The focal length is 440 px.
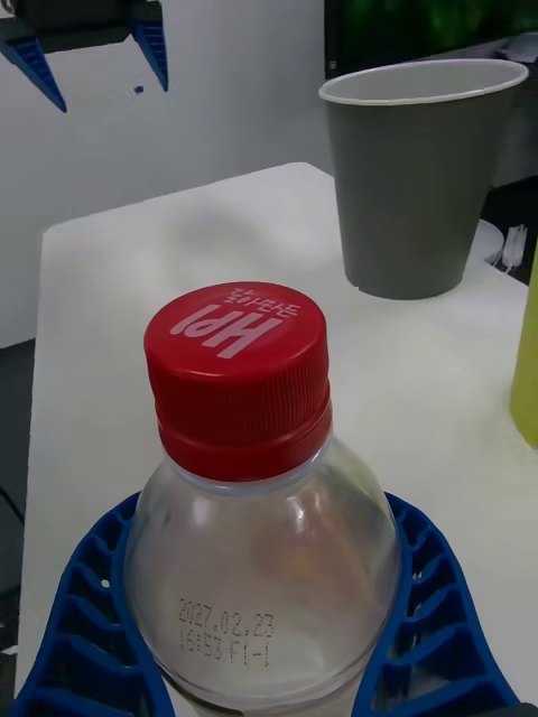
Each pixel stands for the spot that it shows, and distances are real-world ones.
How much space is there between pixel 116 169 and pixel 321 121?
900 mm

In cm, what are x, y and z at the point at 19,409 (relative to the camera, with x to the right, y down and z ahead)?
(-91.8, 17.9, 164.3)

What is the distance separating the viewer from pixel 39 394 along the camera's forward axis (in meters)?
0.496

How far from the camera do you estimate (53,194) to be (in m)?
1.638

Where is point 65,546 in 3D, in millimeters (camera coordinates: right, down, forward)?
(-158, 147, 347)

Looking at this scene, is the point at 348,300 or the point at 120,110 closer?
the point at 348,300

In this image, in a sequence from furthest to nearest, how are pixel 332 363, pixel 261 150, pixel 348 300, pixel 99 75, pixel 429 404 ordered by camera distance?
1. pixel 261 150
2. pixel 99 75
3. pixel 348 300
4. pixel 332 363
5. pixel 429 404

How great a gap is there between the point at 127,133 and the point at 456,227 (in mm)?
1520

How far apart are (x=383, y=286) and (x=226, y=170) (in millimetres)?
1520

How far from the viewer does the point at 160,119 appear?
1.642 meters

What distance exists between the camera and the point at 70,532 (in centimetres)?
35.7

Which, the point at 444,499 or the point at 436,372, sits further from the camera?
the point at 436,372

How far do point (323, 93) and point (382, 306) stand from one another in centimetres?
25.0

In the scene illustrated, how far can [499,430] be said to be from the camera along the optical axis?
38.6 centimetres

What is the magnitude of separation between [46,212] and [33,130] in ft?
0.924

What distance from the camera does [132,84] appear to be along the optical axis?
1.545 metres

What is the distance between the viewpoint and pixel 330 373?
473 mm

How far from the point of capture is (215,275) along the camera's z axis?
0.671 m

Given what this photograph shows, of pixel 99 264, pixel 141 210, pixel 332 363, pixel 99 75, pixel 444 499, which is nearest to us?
pixel 444 499

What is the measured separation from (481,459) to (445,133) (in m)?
0.299

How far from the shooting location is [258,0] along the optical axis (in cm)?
155.3

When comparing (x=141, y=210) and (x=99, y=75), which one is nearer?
(x=141, y=210)

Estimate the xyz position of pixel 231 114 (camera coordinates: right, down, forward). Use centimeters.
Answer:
(-13.0, -98.1, 173.5)
